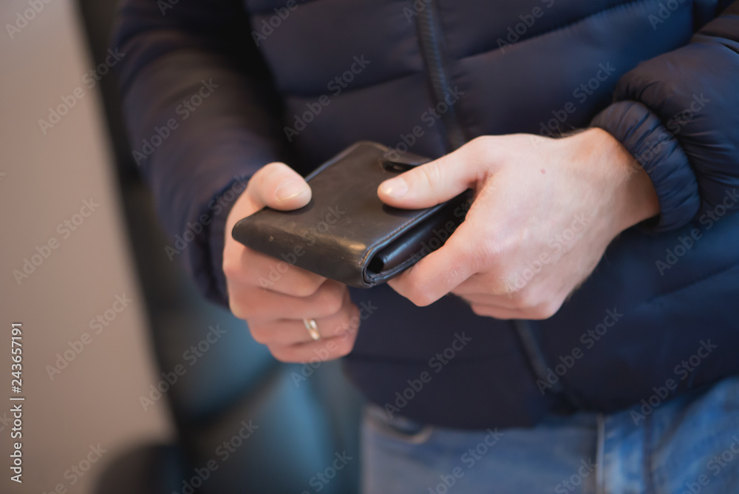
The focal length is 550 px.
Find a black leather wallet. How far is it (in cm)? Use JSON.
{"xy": [354, 221], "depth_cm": 26.3}
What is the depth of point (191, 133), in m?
0.371
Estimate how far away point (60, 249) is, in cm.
38.9
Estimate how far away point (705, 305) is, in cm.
31.3
